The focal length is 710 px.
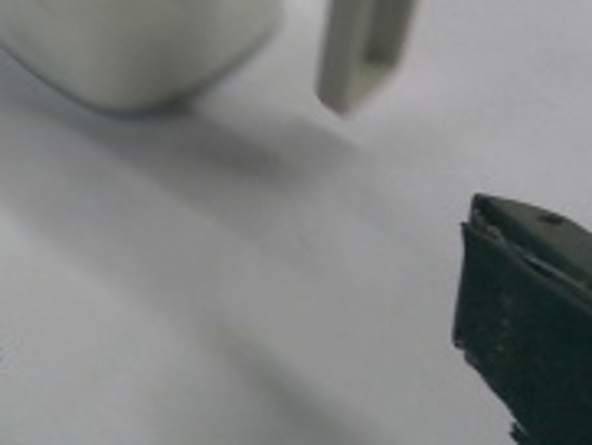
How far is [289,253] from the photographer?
6.31 inches

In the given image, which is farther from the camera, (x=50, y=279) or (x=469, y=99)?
(x=469, y=99)

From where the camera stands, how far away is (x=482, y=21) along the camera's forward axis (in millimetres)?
209

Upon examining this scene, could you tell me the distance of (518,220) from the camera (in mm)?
95

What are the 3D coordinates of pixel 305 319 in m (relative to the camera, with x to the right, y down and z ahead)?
(0.001, 0.020, 0.152)

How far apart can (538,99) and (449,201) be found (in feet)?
0.140

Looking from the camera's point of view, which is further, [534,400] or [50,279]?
[50,279]

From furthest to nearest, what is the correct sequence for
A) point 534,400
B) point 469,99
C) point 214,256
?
point 469,99
point 214,256
point 534,400

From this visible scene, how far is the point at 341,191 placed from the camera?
171mm

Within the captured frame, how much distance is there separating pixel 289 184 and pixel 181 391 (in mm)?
56

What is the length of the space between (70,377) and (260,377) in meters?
0.038

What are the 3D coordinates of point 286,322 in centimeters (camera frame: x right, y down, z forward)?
(-0.3, 2.1, 15.1)

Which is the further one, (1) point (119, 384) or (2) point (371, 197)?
(2) point (371, 197)

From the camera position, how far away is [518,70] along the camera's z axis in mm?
200

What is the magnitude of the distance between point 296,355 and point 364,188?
0.149 feet

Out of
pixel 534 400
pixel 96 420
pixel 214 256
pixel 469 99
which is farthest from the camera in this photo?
pixel 469 99

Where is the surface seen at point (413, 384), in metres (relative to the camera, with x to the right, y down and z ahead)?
(0.023, 0.032, 0.149)

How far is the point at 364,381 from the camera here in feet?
0.485

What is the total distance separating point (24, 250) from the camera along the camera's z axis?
0.492 ft

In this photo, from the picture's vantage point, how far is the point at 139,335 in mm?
145

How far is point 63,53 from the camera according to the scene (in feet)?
0.520

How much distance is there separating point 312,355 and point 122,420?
0.040 meters
